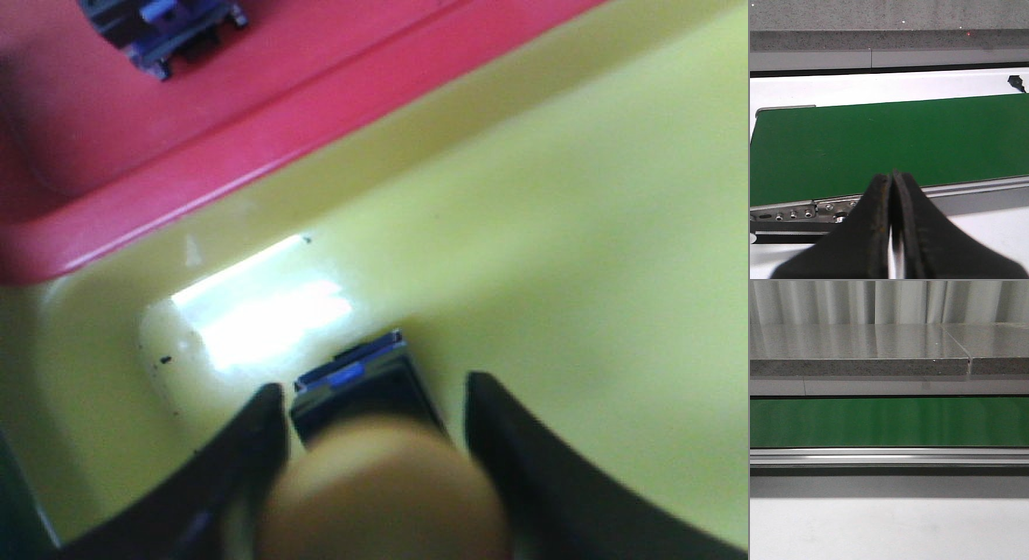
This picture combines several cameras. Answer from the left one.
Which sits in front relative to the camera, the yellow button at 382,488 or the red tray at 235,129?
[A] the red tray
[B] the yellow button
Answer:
B
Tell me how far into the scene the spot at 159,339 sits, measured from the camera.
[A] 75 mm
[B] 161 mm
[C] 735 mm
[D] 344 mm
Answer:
B
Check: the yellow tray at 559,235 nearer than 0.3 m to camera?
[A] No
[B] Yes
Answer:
B
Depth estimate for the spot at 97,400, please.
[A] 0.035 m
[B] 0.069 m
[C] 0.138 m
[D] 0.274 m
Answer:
C
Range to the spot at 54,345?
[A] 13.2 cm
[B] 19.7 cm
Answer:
A
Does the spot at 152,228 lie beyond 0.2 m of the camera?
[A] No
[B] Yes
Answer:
A
